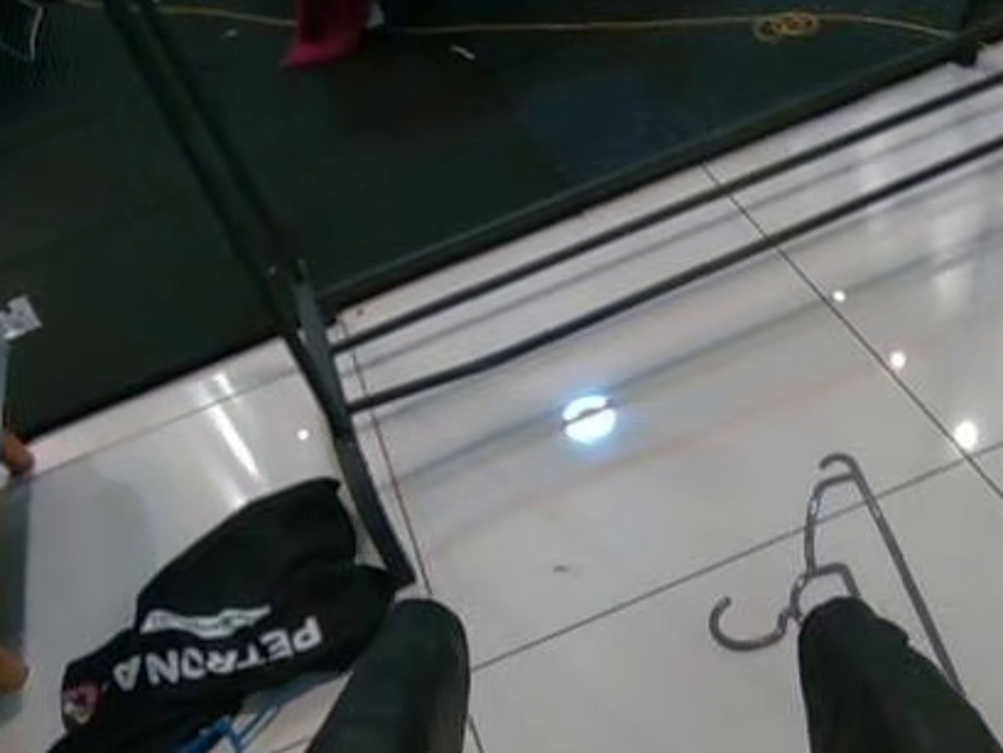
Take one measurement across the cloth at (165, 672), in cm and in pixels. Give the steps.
Physical span ≈ 34.2 cm
Endpoints: (55, 745), (354, 549)
Span in pixels = √((354 − 55)² + (745 − 549)²) = 358 px
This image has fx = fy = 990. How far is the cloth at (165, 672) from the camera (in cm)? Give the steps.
Distance from the camera = focal length × physical span / span in pixels = 990 × 34.2 / 358 = 94.6 cm
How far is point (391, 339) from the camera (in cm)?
123.3
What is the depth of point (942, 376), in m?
1.008
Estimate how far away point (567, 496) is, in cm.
102.5
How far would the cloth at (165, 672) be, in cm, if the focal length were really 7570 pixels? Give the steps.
Distance from the camera = focal length × physical span / span in pixels = 7570 × 34.2 / 358 = 723.2 cm
